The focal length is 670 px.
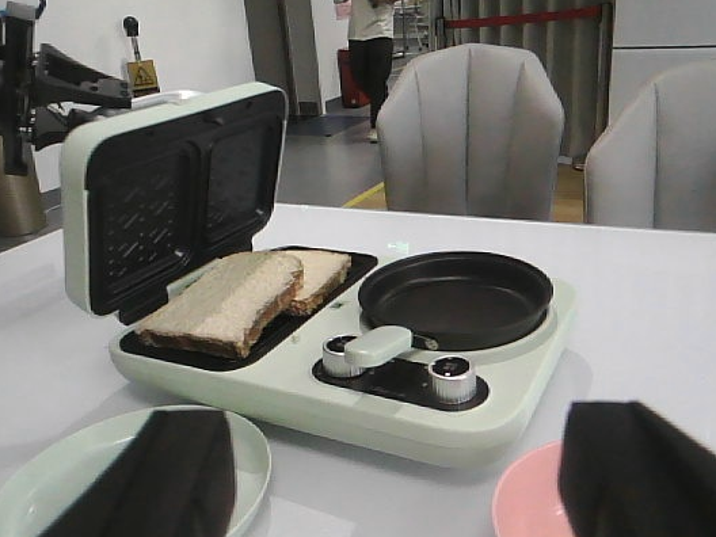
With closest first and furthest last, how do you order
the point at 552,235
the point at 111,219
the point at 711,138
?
the point at 111,219 → the point at 552,235 → the point at 711,138

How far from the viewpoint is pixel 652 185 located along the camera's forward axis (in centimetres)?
125.0

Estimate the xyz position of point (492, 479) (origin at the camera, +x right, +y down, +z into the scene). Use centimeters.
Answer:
(9.3, 14.5, 45.7)

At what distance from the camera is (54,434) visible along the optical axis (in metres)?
0.561

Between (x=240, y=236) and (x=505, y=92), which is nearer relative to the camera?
(x=240, y=236)

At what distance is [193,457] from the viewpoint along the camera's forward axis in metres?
0.092

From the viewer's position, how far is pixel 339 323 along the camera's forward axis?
565 millimetres

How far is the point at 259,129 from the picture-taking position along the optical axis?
62.8cm

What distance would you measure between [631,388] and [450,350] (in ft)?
0.542

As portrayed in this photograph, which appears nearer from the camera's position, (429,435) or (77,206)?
(429,435)

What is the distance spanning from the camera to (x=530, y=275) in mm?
582

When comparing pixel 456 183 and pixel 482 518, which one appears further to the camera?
pixel 456 183

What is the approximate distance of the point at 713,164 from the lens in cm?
122.2

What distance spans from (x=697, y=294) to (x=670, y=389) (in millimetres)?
194

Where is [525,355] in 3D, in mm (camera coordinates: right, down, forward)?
(124, 65, 490)

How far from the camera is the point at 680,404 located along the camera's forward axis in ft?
1.695

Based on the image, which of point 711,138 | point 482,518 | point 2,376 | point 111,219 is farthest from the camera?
point 711,138

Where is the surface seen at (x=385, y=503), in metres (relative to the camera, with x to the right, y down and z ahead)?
(0.019, 0.157, 0.445)

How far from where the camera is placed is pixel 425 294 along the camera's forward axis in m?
0.608

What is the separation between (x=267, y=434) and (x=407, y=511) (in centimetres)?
14.0

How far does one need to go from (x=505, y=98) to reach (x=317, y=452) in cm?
145.2

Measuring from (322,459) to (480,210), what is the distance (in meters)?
1.462

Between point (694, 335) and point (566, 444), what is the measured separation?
589 mm
